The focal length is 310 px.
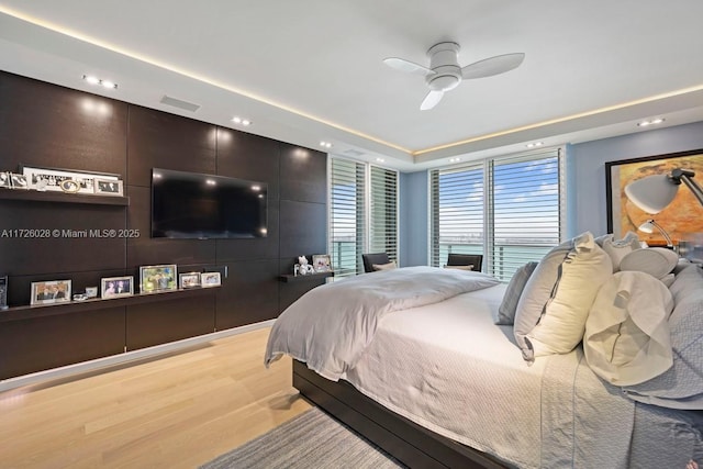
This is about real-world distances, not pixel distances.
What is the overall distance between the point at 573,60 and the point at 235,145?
350 cm

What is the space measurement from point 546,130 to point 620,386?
391cm

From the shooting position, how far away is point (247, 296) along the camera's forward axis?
3.94 metres

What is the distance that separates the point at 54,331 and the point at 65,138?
1660 millimetres

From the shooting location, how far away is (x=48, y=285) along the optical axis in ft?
8.49

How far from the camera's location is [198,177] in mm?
3459

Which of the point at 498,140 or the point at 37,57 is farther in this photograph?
the point at 498,140

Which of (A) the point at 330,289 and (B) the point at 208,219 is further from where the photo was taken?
(B) the point at 208,219

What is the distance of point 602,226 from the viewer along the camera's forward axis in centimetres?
404

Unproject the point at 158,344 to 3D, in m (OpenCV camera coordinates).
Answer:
(-1.99, 1.14, 3.24)

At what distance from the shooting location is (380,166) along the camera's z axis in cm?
577

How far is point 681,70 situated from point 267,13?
355cm

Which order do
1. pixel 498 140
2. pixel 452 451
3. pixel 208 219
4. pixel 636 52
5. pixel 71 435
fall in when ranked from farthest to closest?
pixel 498 140 > pixel 208 219 > pixel 636 52 > pixel 71 435 > pixel 452 451

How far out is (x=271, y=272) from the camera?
4184 millimetres

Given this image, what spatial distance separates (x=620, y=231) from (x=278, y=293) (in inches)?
173

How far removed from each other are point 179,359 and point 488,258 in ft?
14.8

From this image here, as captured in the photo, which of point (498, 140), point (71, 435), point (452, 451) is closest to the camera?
point (452, 451)

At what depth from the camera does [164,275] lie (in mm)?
3191

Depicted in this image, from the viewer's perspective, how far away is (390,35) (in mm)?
2301

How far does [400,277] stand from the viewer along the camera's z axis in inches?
103

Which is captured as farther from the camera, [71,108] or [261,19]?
[71,108]

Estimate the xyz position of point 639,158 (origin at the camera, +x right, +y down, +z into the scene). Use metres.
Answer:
(3.46, -0.91, 3.76)

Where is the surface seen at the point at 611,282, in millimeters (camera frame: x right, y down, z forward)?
(1038, 193, 1251)
